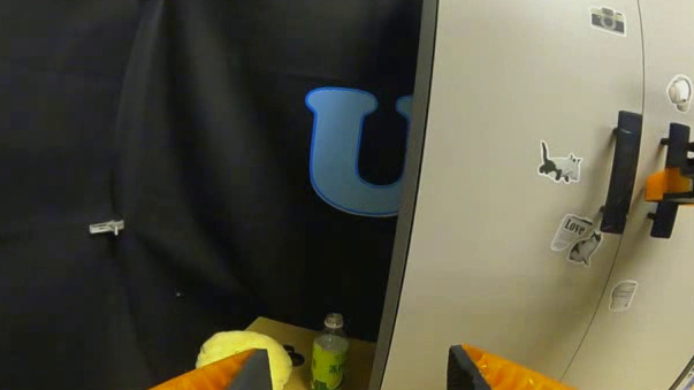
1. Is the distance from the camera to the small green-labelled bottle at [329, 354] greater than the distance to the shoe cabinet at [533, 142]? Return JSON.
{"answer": true}
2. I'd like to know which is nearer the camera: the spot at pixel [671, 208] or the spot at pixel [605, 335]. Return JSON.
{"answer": "spot at pixel [671, 208]"}
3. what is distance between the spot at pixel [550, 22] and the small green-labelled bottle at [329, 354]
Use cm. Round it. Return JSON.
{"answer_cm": 64}
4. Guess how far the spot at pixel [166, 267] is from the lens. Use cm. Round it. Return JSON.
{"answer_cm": 89}
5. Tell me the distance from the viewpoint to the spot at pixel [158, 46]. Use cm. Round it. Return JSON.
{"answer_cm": 76}
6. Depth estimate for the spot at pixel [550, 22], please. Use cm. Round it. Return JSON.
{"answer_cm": 32}
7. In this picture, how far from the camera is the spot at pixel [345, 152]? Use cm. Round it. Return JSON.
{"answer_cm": 80}
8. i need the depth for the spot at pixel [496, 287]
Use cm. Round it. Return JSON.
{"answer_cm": 39}
